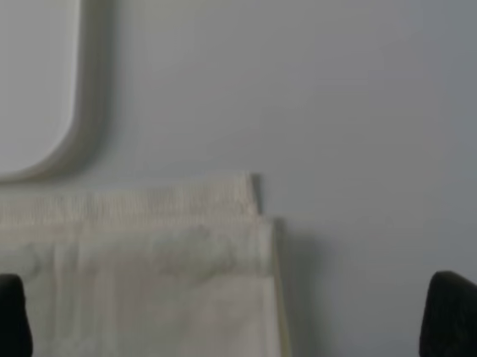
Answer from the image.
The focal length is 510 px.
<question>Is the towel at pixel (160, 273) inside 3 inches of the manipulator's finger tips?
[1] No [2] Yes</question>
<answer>[1] No</answer>
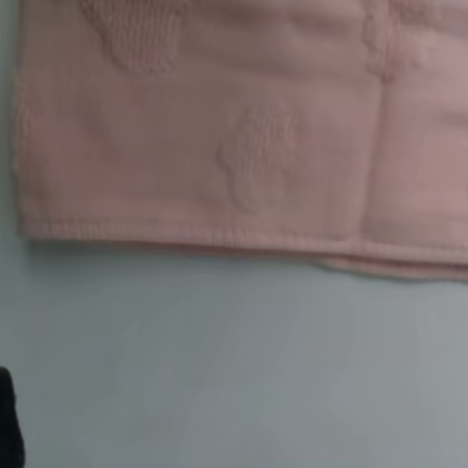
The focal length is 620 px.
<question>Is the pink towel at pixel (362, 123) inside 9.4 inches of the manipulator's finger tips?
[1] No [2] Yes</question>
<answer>[2] Yes</answer>
